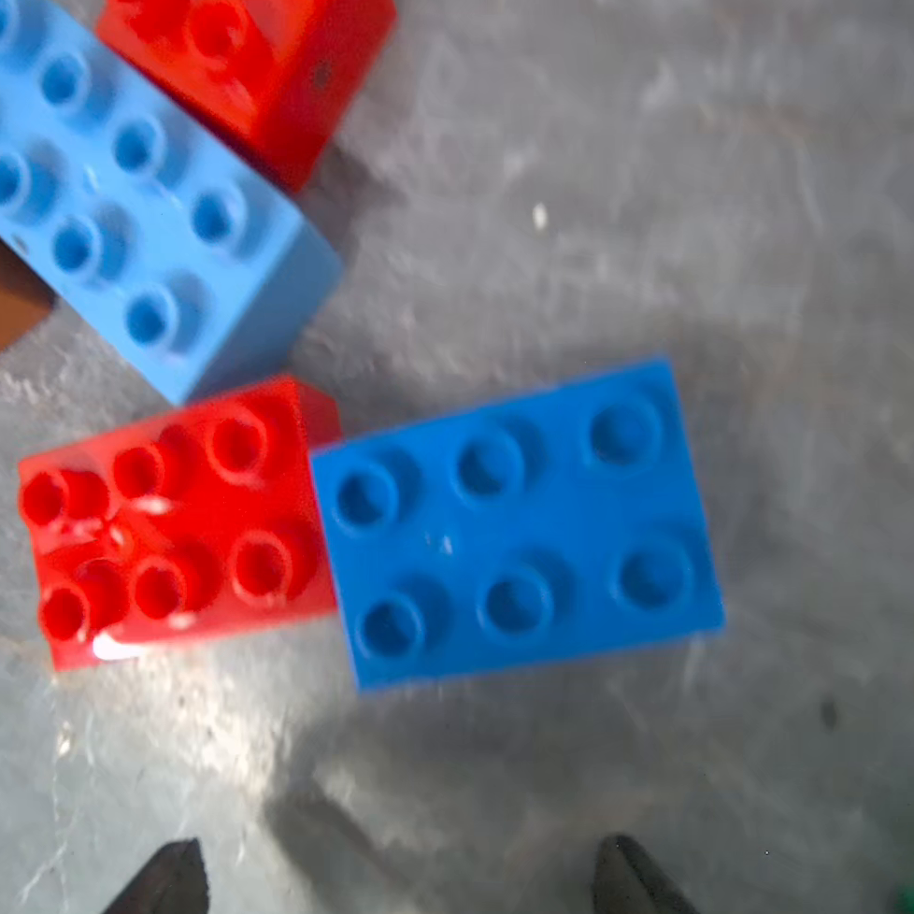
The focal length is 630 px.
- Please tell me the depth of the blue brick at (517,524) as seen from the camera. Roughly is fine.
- About 0.08 m.
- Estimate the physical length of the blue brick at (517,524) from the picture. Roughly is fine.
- About 0.05 m.
